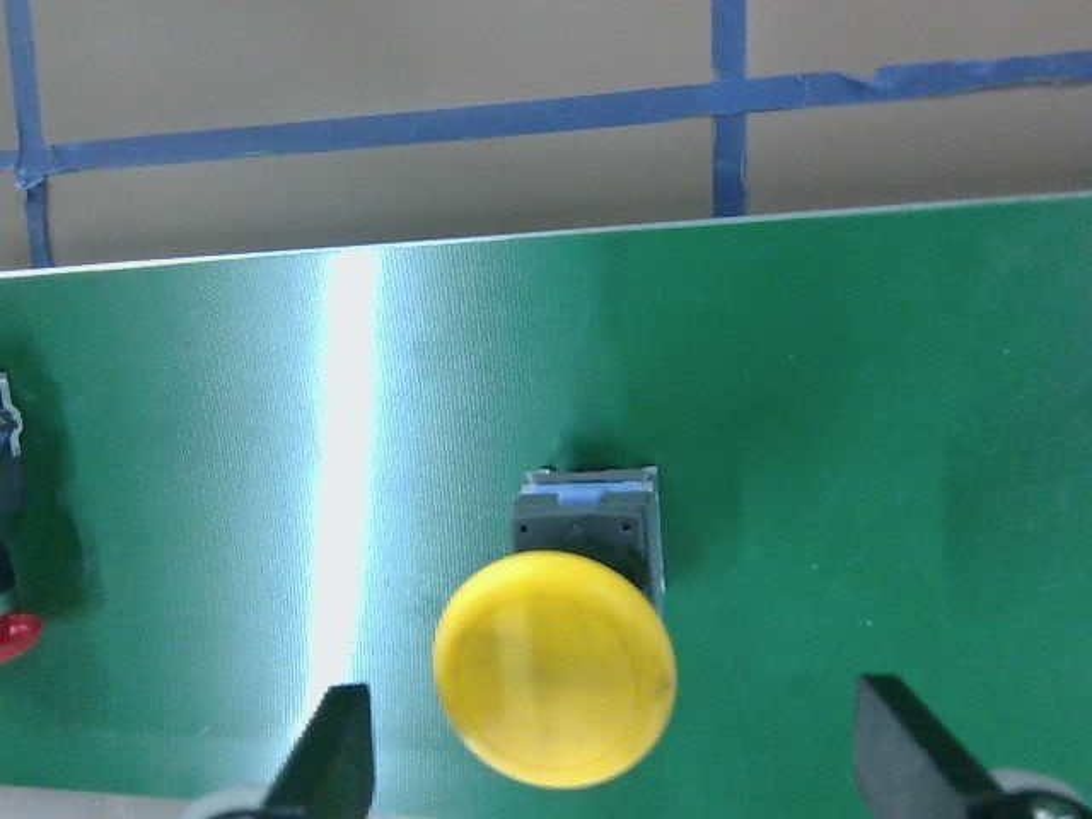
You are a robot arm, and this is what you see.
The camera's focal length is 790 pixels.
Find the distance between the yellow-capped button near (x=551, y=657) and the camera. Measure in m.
0.151 meters
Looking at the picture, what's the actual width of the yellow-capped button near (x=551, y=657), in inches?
1.9 inches
